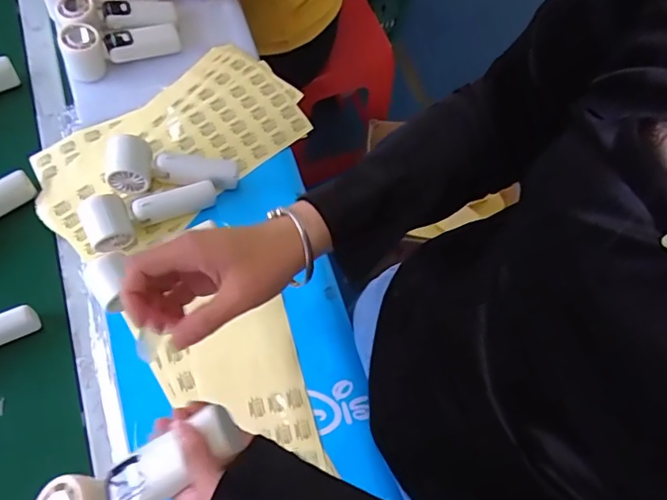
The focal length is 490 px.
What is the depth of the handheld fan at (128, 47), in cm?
70.5
